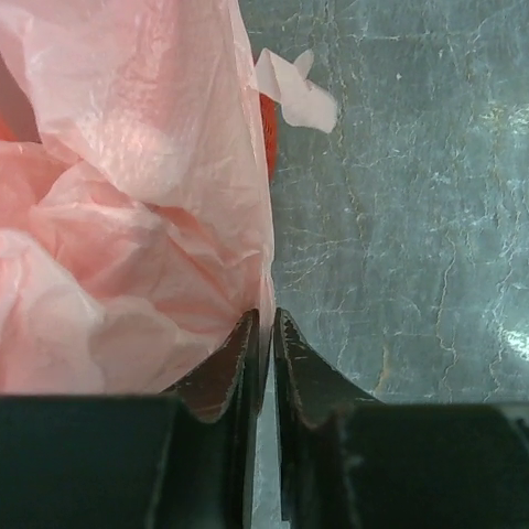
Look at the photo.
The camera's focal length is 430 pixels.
Along the camera's viewing axis, the pink bag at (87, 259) is 173 millimetres out.
The horizontal offset in the image from the tool tip to the pink bag is 72 millimetres to the left.
